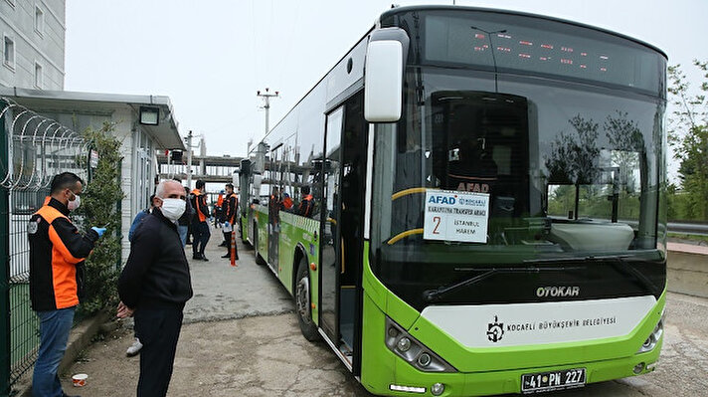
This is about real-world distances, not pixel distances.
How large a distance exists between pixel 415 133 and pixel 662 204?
89.5 inches

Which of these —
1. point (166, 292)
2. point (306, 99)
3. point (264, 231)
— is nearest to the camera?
point (166, 292)

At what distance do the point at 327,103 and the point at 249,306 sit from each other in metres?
3.84

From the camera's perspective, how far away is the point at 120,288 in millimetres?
3039

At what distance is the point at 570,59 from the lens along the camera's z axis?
142 inches

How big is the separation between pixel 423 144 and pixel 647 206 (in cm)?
203

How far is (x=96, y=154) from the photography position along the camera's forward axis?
5805mm

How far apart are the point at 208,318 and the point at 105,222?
197cm

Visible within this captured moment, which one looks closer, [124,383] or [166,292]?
[166,292]

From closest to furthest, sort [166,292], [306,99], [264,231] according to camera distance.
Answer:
[166,292]
[306,99]
[264,231]

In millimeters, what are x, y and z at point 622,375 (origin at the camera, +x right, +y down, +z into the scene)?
(2138, 1407, 3754)

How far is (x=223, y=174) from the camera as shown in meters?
76.9

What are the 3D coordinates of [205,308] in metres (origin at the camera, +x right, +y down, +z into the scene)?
(-2.27, 1.69, 7.21)

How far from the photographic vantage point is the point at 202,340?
19.0 feet

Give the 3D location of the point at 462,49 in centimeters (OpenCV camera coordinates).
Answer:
(78, -107, 340)

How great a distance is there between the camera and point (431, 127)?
3330 millimetres

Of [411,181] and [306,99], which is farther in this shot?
[306,99]

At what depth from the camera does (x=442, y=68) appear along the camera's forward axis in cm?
336

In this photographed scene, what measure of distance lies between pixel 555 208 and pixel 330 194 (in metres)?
2.09

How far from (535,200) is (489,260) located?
59 centimetres

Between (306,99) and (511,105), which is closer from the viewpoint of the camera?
(511,105)

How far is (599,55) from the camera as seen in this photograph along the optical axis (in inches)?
145

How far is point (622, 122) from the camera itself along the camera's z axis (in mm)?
3723
